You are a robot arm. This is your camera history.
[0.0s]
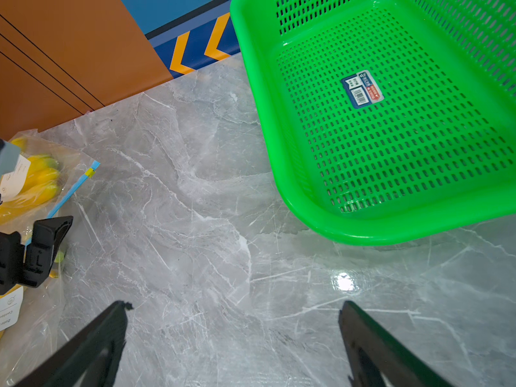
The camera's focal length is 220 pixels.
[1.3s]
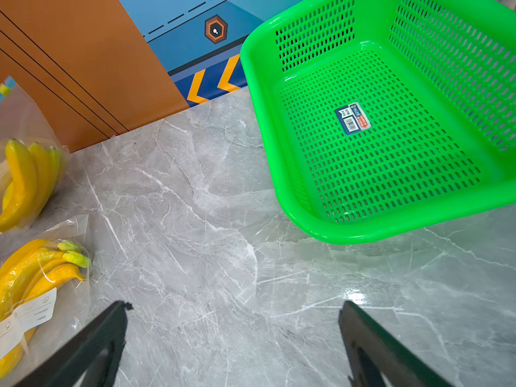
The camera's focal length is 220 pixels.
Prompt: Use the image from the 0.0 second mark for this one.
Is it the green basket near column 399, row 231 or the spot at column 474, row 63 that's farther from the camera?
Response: the spot at column 474, row 63

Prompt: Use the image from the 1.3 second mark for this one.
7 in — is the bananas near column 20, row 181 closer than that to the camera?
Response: no

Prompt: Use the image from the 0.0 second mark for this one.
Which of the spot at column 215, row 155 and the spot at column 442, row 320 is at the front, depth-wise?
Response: the spot at column 442, row 320

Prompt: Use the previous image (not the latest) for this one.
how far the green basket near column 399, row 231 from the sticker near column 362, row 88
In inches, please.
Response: 9 in

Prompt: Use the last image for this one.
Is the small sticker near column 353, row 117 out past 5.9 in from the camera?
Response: yes

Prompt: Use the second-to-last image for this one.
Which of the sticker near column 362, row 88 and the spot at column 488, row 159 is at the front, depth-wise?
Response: the spot at column 488, row 159

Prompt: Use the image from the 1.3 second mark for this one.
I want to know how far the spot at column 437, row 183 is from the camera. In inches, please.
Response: 11 in

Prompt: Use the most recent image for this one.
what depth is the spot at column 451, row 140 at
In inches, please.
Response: 12 in

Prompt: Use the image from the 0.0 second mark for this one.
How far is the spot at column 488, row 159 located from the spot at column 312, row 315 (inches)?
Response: 9 in

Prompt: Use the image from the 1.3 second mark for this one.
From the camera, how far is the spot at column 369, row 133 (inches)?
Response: 13 in

